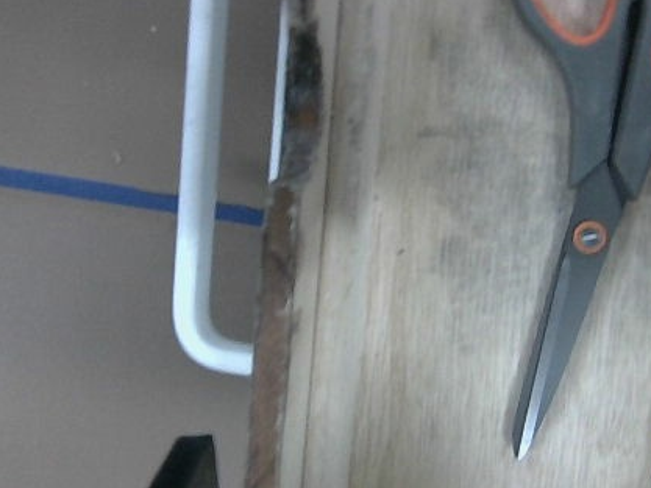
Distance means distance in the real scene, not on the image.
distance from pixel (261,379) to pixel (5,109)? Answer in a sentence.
The distance is about 253 millimetres.
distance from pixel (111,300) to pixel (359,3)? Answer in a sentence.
The distance is about 222 millimetres.
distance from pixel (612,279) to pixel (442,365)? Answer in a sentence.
The distance is about 65 millimetres.
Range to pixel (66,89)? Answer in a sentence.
Its depth is about 373 millimetres.
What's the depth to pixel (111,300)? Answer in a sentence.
It's roughly 373 millimetres from the lens.
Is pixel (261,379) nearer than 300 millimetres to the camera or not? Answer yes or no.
yes
